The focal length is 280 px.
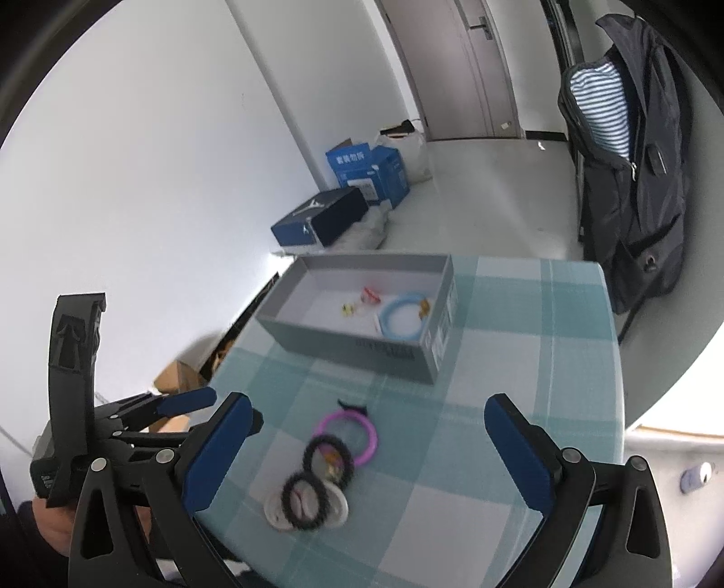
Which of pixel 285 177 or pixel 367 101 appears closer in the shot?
pixel 285 177

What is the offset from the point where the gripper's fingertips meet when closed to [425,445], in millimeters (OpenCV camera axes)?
(42, 66, 67)

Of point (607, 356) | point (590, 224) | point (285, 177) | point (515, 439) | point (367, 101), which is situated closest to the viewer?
point (515, 439)

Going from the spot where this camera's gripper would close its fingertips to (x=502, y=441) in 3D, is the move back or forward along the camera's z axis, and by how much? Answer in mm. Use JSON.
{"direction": "back", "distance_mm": 45}

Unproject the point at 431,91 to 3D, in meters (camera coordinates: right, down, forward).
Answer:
(0.510, -1.845, 1.732)

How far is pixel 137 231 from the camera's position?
2.160ft

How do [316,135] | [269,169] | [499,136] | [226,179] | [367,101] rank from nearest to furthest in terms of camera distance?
[226,179] < [269,169] < [316,135] < [367,101] < [499,136]

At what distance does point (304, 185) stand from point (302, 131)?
29.5 cm

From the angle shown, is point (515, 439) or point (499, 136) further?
point (499, 136)

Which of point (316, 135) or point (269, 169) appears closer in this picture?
point (269, 169)

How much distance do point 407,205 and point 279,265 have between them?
0.712 meters

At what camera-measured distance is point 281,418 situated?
0.256 metres

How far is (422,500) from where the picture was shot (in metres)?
0.168

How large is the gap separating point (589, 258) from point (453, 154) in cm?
171.6

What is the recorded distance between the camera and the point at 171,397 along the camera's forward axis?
0.182 metres

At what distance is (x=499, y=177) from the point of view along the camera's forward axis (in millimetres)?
1300

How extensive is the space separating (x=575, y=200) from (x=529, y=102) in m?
1.179

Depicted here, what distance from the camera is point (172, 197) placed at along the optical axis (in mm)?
735

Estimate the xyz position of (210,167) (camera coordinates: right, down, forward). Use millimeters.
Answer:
(-602, -551, 820)

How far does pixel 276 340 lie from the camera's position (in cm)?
30.2

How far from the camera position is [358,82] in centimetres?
135.9

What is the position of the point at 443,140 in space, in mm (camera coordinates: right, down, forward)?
(637, -1508, 2030)

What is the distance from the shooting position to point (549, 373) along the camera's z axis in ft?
0.631

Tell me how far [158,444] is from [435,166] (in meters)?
1.928

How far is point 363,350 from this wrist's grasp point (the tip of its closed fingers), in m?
0.097

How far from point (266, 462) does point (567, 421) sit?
26.5 cm

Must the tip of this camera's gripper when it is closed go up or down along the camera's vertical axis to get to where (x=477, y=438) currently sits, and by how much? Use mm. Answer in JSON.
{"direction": "down", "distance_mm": 58}
